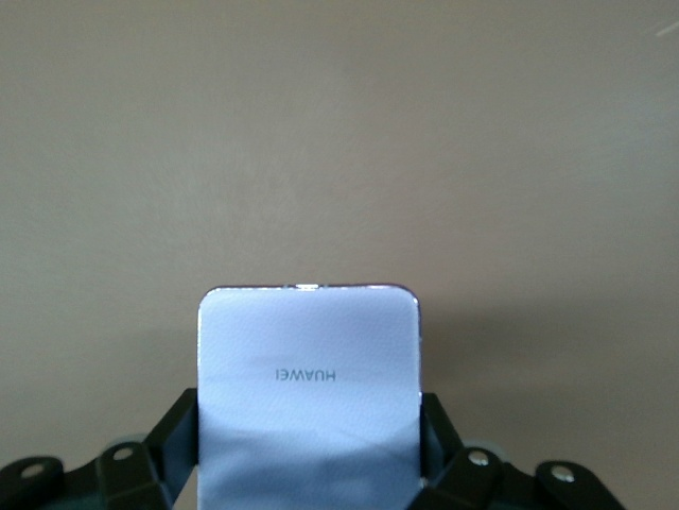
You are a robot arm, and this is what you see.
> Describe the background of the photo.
A plain beige-grey surface with soft shadows
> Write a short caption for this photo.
Pale phone held in a black gripper
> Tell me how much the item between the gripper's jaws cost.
I can't tell its price from the photo.
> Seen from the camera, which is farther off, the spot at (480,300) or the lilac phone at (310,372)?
The spot at (480,300).
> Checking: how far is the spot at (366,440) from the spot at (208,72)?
21.2 cm.
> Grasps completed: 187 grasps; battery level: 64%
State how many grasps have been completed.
187 grasps have been completed.
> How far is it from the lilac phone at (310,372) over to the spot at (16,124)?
23.2 cm.
